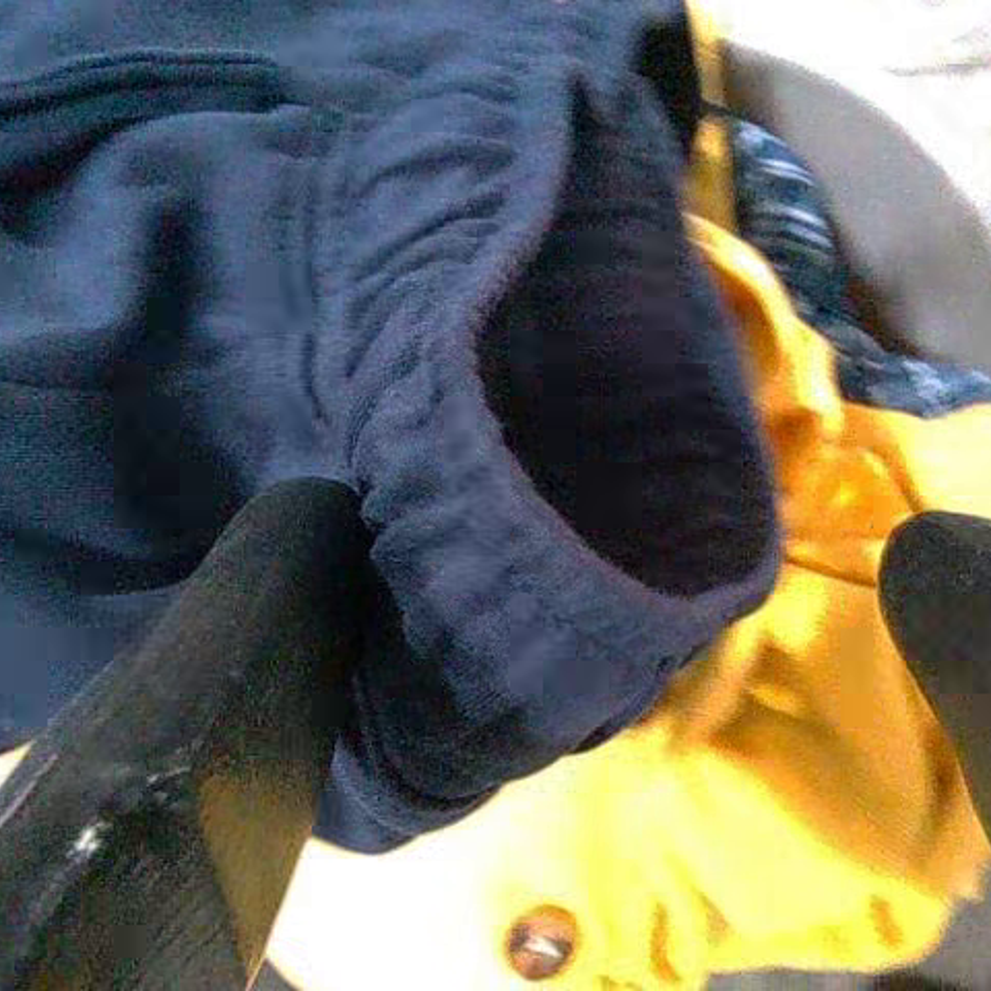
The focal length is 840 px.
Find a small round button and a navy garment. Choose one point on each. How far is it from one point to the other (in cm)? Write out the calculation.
Small round button: at (541, 940), depth ≈ 14.5 cm
Navy garment: at (242, 246), depth ≈ 13.2 cm
Offset across the image ≈ 12.7 cm
Depth offset = 14.5 - 13.2 = 1.3 cm
Straight-line distance = √(offset across the image² + depth offset²) = √(12.7² + 1.3²) = 12.8 cm
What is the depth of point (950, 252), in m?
0.26
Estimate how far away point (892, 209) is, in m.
0.28
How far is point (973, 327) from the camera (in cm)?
25.1
